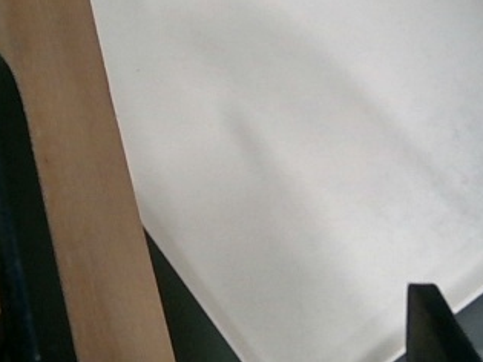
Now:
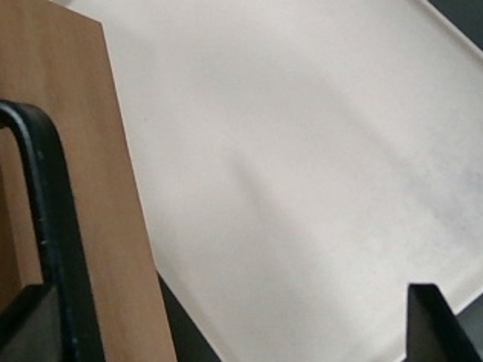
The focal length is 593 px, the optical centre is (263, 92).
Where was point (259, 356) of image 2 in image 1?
[262, 330]
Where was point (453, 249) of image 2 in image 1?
[482, 218]
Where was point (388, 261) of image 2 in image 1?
[409, 230]
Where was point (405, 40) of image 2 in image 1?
out of view
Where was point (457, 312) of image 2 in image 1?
out of view
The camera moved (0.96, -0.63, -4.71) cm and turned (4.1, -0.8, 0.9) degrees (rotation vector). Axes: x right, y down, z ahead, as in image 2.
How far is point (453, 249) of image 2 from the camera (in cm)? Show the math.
Match in image 1: (482, 218)
Lens distortion: small
With the camera's turn undone = (482, 218) rotated by (-4.1, 0.8, -0.9) degrees = (498, 260)
Disparity in x = 498 − 453 = 45 px
Pixels from centre = 498 − 263 = 235 px
Depth = (focal length × move right − pixels from centre × move ahead) / disparity = (593 × 0.96 − 235 × (-4.71)) / 45 = (569.28 − (-1106.85)) / 45 = 1676.13 / 45 = 37.2 cm
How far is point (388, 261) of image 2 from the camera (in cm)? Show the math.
Match in image 1: (409, 230)
Lens distortion: small
With the camera's turn undone = (409, 230) rotated by (-4.1, 0.8, -0.9) degrees = (423, 274)
Disparity in x = 423 − 388 = 35 px
Pixels from centre = 423 − 263 = 160 px
Depth = (focal length × move right − pixels from centre × move ahead) / disparity = (593 × 0.96 − 160 × (-4.71)) / 35 = (569.28 − (-753.6)) / 35 = 1322.88 / 35 = 37.8 cm
